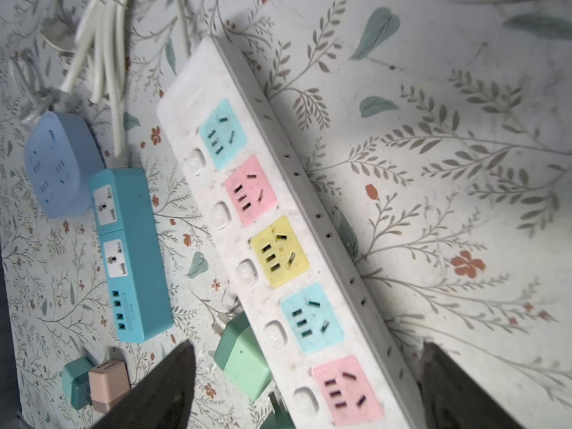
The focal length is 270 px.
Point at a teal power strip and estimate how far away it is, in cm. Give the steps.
Location: (141, 306)
Opposite edges: (103, 259), (159, 249)
Size in pixels = sqrt((159 - 103)^2 + (259 - 249)^2) = 57 px
Real size ≈ 5.6 cm
Depth = focal length * real size / size in pixels = 270 * 5.6 / 57 = 26.5 cm
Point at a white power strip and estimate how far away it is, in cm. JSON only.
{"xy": [347, 385], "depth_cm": 15.5}
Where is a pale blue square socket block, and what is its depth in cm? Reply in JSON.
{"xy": [307, 308], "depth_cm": 16.3}
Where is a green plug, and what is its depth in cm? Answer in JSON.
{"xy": [240, 360], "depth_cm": 19.7}
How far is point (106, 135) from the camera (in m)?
0.31
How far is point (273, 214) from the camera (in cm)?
16.9
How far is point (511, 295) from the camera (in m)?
0.14
